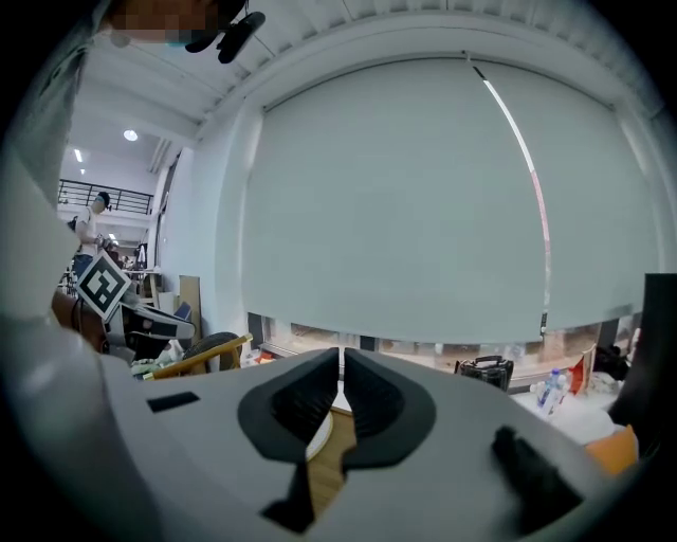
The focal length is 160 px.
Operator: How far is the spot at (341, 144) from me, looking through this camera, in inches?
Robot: approx. 29.4 inches
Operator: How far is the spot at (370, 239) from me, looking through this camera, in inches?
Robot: approx. 27.4 inches
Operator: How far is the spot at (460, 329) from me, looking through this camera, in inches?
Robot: approx. 21.6 inches
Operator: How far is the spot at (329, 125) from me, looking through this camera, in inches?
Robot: approx. 30.6 inches
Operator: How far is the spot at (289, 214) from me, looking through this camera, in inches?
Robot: approx. 34.4 inches
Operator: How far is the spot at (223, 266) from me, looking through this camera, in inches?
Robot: approx. 36.8 inches
